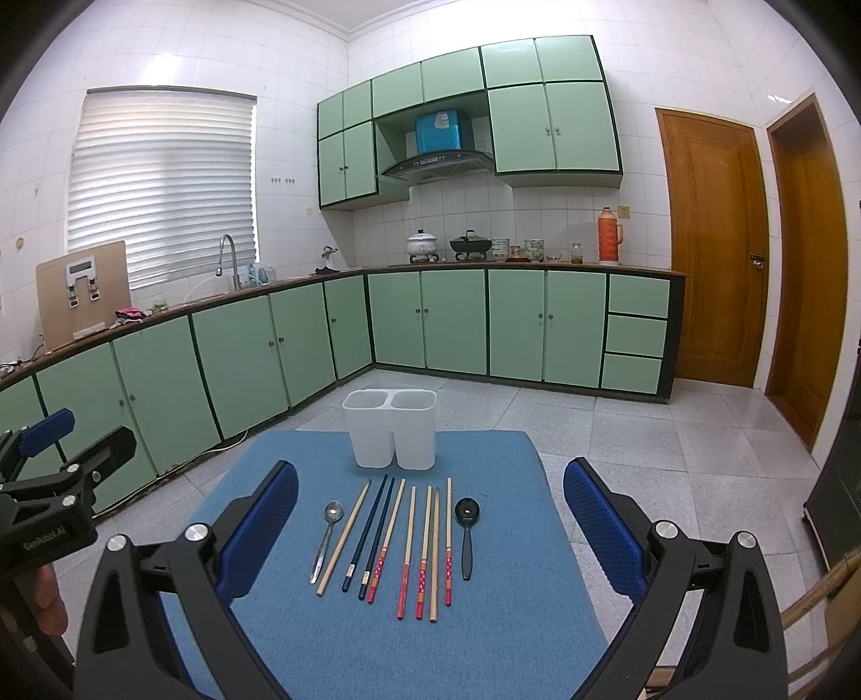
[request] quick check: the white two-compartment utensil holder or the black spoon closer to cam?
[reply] The black spoon.
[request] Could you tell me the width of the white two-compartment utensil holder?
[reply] 0.145 meters.
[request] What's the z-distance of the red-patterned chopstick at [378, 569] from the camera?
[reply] 0.345 meters.
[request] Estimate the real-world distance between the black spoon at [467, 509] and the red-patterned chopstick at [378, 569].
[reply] 0.155 meters.
